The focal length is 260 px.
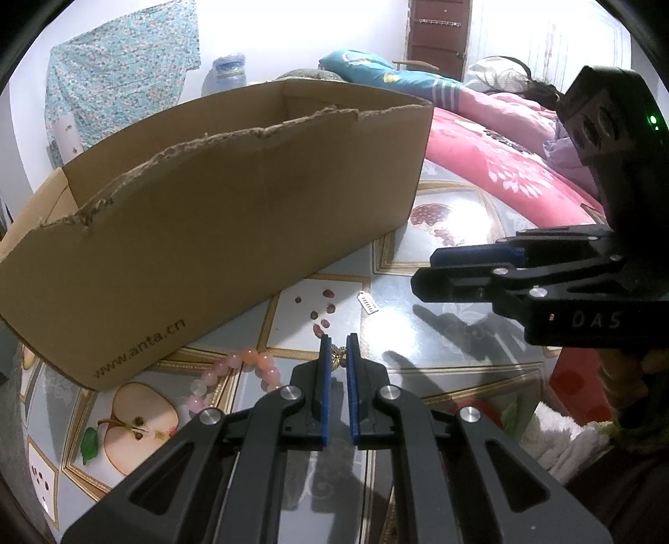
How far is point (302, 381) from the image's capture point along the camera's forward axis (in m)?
0.088

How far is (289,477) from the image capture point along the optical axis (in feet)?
0.319

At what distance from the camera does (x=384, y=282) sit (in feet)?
0.592

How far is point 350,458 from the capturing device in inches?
4.14

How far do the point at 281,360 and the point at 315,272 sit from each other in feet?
0.231

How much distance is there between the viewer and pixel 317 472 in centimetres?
10.0

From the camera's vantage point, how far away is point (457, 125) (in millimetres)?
419

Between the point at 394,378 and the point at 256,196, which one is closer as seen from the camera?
the point at 256,196

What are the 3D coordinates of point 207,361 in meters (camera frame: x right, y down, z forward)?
(-0.077, 0.048, 0.136)

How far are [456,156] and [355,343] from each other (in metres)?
0.319

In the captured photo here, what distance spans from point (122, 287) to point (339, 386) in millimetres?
120

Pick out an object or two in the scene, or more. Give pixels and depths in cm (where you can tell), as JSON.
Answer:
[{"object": "small silver rectangular charm", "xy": [368, 302], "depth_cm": 16.8}, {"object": "small gold flower-shaped ornament", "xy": [338, 356]}]

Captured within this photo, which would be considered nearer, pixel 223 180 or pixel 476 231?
pixel 223 180

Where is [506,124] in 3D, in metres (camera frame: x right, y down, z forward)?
(0.421, -0.386, 0.435)

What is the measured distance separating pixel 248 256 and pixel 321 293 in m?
0.059

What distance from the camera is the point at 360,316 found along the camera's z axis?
0.162 metres

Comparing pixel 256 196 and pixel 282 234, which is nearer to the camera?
pixel 256 196

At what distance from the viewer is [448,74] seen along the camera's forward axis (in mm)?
1772
